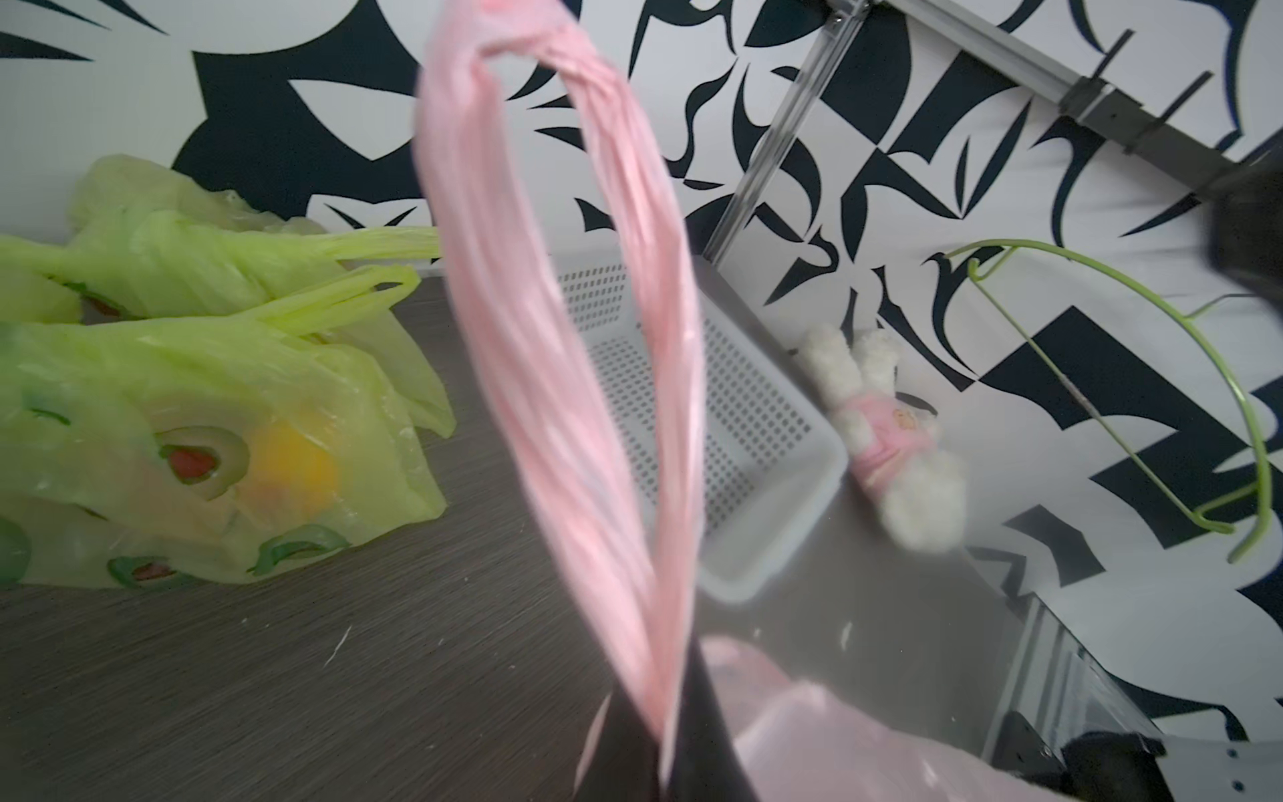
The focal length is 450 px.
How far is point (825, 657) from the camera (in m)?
0.44
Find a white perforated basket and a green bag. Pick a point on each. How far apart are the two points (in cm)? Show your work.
White perforated basket: pixel (772, 446), depth ≈ 53.4 cm
Green bag: pixel (211, 446), depth ≈ 22.1 cm
Gap across the image ≈ 36.3 cm
Depth gap = 53.4 - 22.1 = 31.3 cm
Total distance = sqrt(gap across the image^2 + depth gap^2) = sqrt(36.3^2 + 31.3^2) = 47.9 cm
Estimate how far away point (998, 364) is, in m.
0.62
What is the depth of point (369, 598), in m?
0.32
